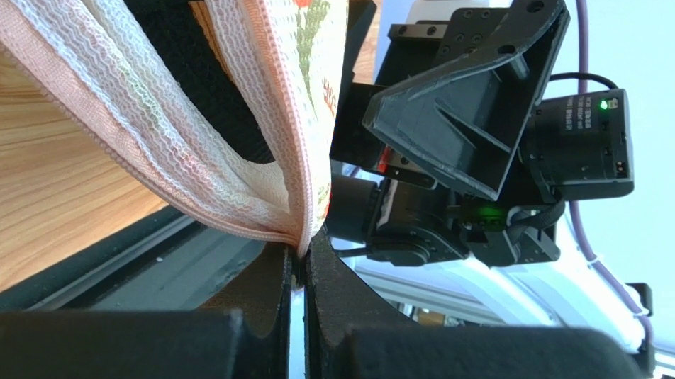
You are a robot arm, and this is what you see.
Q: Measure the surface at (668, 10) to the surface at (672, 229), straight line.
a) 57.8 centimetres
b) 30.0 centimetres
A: b)
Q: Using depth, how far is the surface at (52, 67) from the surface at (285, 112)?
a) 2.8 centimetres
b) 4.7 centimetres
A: b)
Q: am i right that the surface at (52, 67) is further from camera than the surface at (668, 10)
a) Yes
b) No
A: b)
